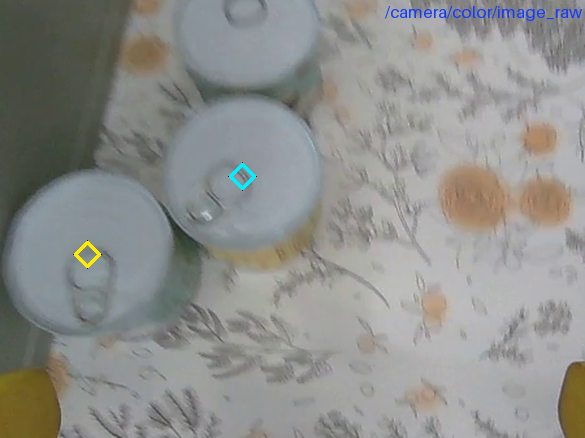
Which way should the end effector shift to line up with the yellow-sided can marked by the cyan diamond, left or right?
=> left
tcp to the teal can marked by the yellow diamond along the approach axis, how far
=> 124 millimeters
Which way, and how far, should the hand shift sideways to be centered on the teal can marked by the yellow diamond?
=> left 96 millimeters
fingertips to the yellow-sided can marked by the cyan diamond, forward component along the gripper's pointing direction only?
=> 146 millimeters
